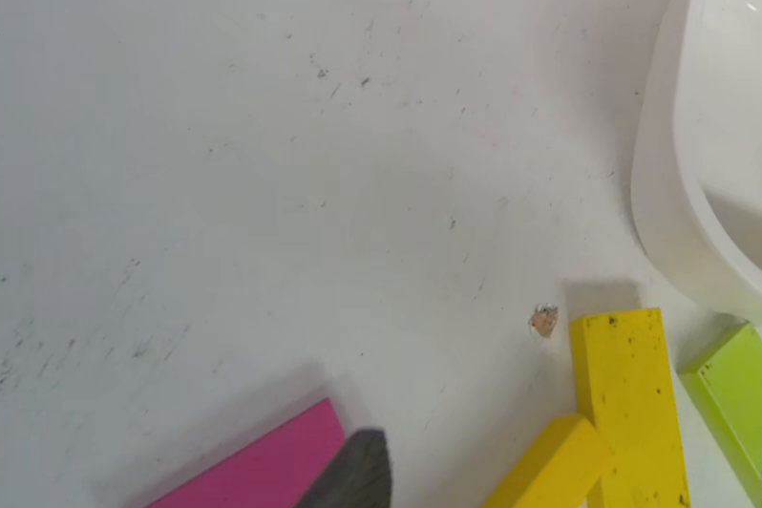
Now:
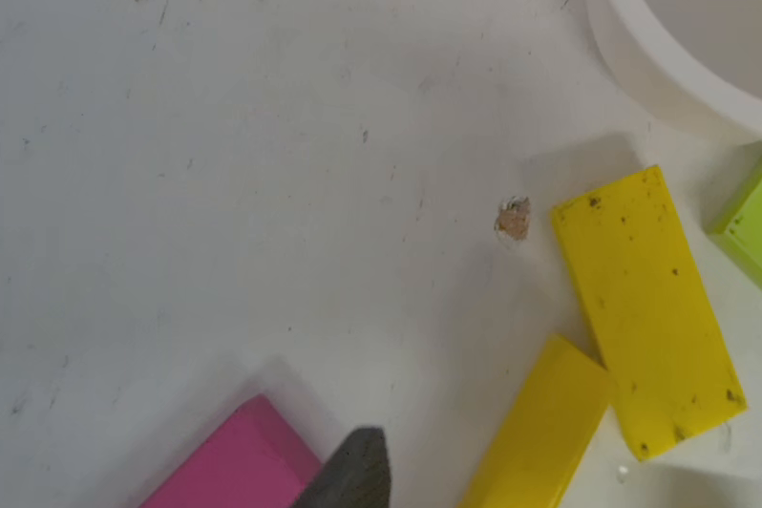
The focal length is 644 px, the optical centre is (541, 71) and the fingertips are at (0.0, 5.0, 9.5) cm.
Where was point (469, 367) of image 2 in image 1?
[489, 423]
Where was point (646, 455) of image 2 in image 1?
out of view
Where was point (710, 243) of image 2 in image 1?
[680, 381]
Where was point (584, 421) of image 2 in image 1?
[586, 478]
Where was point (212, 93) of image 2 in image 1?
[352, 158]
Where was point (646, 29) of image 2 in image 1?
[699, 202]
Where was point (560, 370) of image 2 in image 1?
[576, 433]
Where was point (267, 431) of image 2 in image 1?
[326, 429]
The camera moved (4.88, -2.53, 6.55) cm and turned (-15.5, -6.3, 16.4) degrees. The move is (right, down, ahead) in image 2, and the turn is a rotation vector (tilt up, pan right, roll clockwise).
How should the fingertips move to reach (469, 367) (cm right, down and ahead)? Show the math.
Same point in image 1: (489, 423)
Lens distortion: small
With the camera's turn undone = (489, 423) rotated by (15.5, 6.3, -16.4) degrees = (630, 215)
Parallax in x = 630 − 469 = 161 px
Pixels from centre = 630 − 541 = 89 px
Depth = (focal length × move right − pixels from centre × move ahead) ÷ parallax = (644 × 4.88 − 89 × 6.55) ÷ 161 = (3142.72 − 582.95) ÷ 161 = 2559.77 ÷ 161 = 15.9 cm
Right of the camera ≈ -1.8 cm
Down from the camera ≈ 6.8 cm
Offset = (right, down, depth) − fingertips = (-1.8, 6.8, 15.9) − (0.0, 5.0, 9.5) = (-1.8, 1.8, 6.4) cm
Between the fingers? no
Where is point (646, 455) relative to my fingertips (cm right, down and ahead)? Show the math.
Same point in image 1: out of view, so can't triangulate
Depth by eye ≈ 15.7 cm
Right of the camera ≈ 2.5 cm
Down from the camera ≈ 8.7 cm
Offset = (right, down, depth) − fingertips = (2.5, 8.7, 15.7) − (0.0, 5.0, 9.5) = (2.5, 3.7, 6.2) cm
Between the fingers? no
